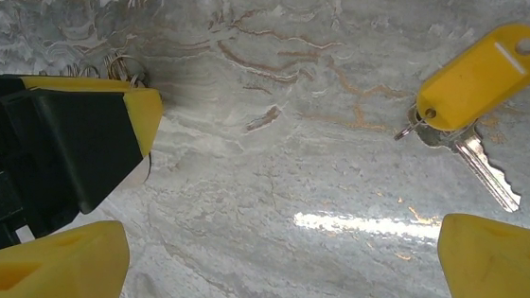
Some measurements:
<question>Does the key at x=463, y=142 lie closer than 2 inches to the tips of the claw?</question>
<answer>No.</answer>
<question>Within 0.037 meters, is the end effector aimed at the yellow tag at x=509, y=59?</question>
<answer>No.</answer>
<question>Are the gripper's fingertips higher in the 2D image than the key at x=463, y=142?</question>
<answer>No.</answer>
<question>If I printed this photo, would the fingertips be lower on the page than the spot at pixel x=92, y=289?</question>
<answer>No.</answer>
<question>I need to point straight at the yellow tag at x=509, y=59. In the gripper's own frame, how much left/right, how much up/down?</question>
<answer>Move 8.0 centimeters to the right and 2.8 centimeters up.</answer>
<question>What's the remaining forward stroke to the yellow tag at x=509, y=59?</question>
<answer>5.2 centimeters or so.</answer>
